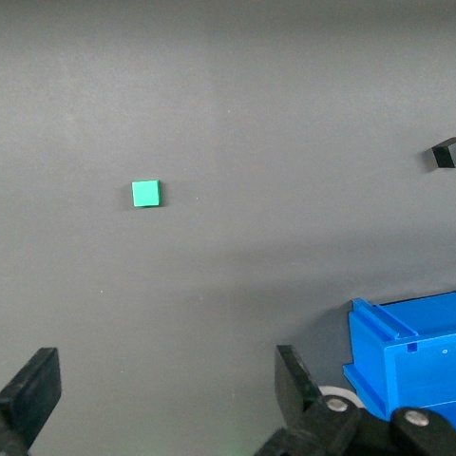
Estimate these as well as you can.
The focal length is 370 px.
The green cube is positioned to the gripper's left.
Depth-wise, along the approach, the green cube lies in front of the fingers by 14.6 inches.
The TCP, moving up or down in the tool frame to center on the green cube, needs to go 3.5 inches up.
